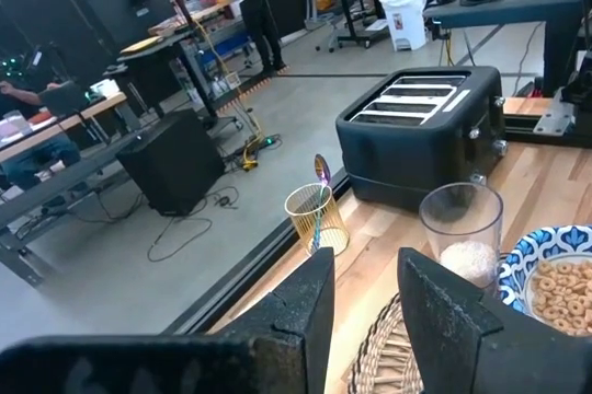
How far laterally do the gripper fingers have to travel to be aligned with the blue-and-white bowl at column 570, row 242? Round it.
0.28 m to the right to line up with the blue-and-white bowl at column 570, row 242.

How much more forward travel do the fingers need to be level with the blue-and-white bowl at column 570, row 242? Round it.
0.30 m more.

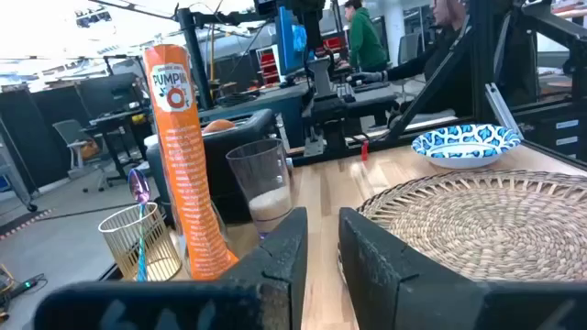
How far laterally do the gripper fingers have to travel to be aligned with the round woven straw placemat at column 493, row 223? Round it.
0.24 m to the right to line up with the round woven straw placemat at column 493, row 223.

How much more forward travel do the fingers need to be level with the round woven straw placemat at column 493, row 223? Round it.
0.23 m more.

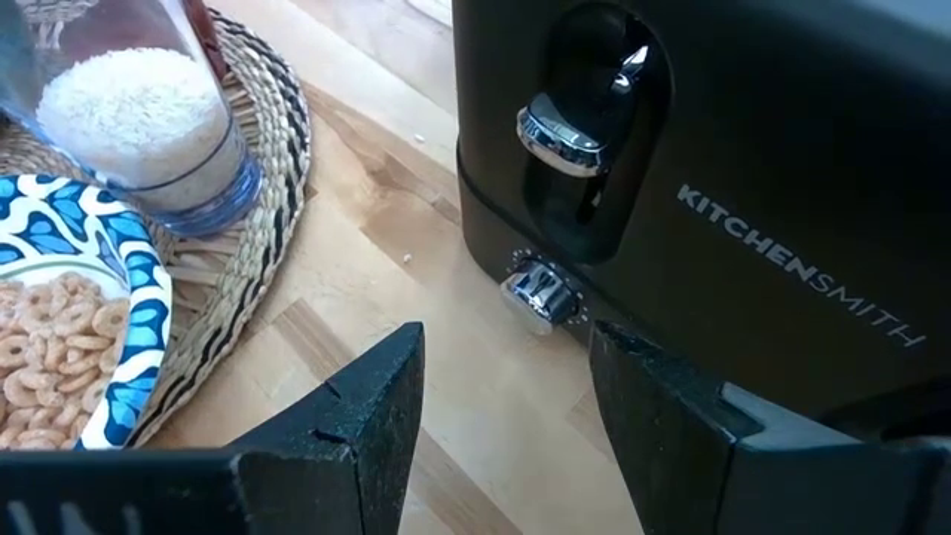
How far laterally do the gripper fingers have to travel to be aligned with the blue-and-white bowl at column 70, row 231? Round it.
0.19 m to the left to line up with the blue-and-white bowl at column 70, row 231.

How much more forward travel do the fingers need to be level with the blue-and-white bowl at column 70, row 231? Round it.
0.11 m more.

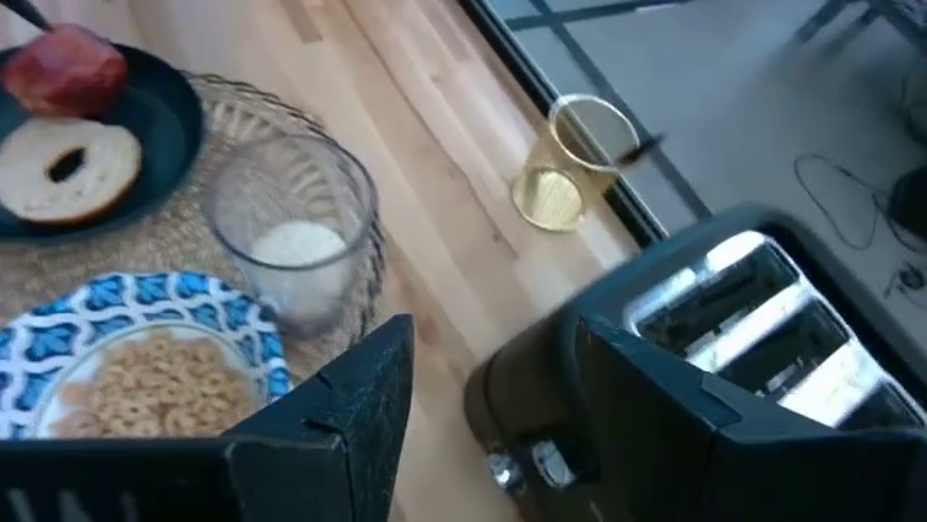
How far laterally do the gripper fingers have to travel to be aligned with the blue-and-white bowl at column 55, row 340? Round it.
0.27 m to the left to line up with the blue-and-white bowl at column 55, row 340.

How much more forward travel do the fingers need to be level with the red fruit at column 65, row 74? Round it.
0.28 m more.

